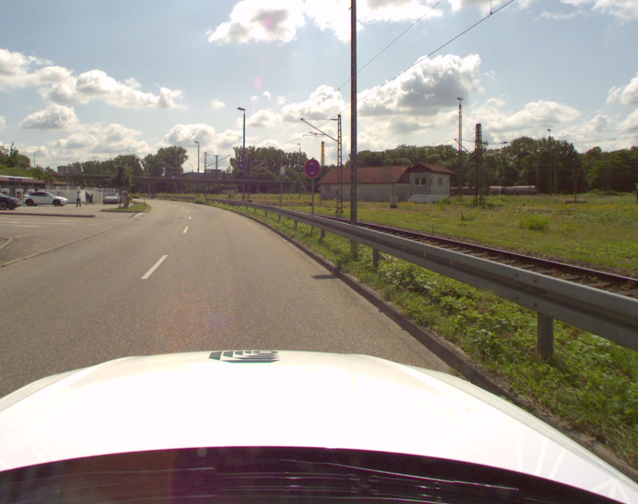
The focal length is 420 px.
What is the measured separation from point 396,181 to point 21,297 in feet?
237

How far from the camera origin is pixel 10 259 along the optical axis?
933 centimetres

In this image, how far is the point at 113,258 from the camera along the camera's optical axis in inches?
385

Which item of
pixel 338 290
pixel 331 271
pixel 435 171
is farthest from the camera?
pixel 435 171

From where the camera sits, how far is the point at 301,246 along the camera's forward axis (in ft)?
37.5

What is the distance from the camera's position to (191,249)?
11.6 meters

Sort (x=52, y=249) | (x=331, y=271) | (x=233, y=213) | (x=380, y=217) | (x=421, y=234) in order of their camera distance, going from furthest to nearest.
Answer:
(x=233, y=213) → (x=380, y=217) → (x=421, y=234) → (x=52, y=249) → (x=331, y=271)

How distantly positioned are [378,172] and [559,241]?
6523cm

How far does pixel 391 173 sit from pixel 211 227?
205 ft

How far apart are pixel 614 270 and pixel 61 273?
11593mm

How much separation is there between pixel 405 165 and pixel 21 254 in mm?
73325

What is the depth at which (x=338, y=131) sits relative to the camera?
3226 centimetres

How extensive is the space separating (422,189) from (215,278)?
208ft

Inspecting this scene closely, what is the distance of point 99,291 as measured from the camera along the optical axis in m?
6.40

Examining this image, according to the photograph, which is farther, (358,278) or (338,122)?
(338,122)

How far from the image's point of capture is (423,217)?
27682 millimetres

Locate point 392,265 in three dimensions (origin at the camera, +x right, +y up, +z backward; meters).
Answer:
(1.17, -0.19, -7.72)

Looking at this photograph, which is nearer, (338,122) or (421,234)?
(421,234)

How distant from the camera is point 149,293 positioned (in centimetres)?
637

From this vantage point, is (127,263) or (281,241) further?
(281,241)

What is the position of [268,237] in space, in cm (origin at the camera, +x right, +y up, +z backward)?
(-180, 48, -1435)

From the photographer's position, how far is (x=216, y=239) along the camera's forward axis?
13979 millimetres

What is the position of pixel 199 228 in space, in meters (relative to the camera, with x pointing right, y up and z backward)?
(-5.41, 1.00, -18.24)
